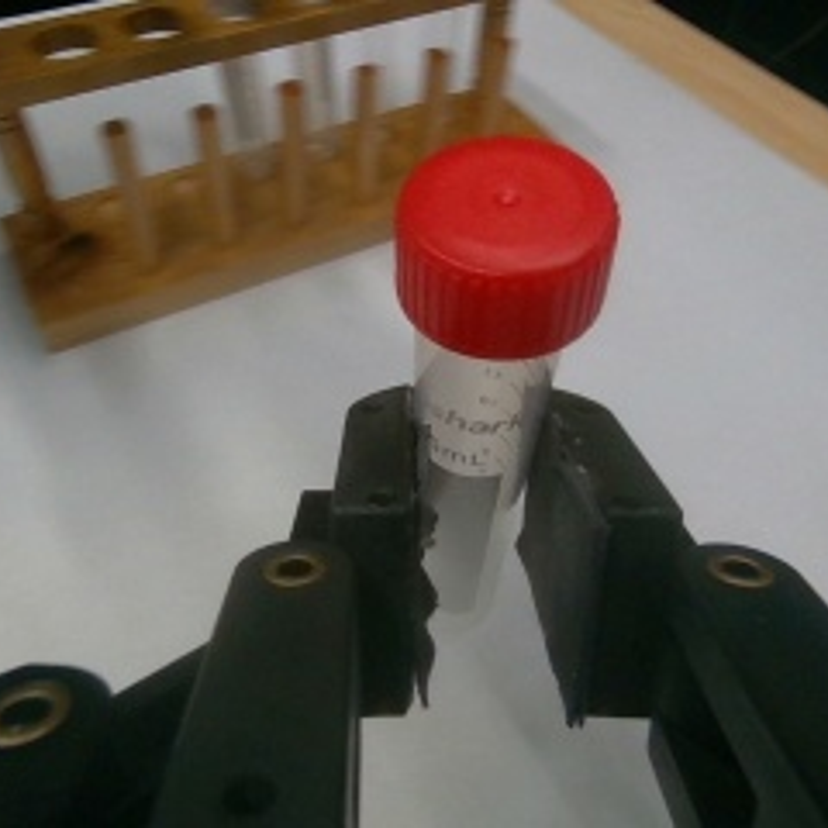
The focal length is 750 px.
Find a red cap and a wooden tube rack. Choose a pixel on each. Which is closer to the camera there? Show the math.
Red cap: pixel (505, 212), depth: about 6.5 cm
Wooden tube rack: pixel (139, 250), depth: about 27.4 cm
Depths: 6.5 < 27.4
Closer to the camera: red cap
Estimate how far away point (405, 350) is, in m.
0.284
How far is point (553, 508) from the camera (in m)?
0.087
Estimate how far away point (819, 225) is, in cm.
34.3
